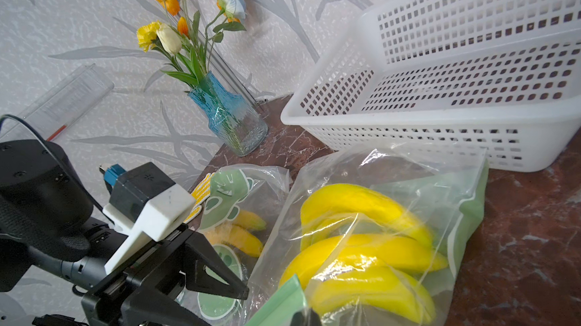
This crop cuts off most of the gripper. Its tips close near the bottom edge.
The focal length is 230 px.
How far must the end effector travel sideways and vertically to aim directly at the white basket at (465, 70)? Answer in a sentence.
Lining the jaws up with the white basket requires a translation of 23.2 cm right and 8.8 cm up.
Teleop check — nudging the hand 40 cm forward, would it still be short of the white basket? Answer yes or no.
no
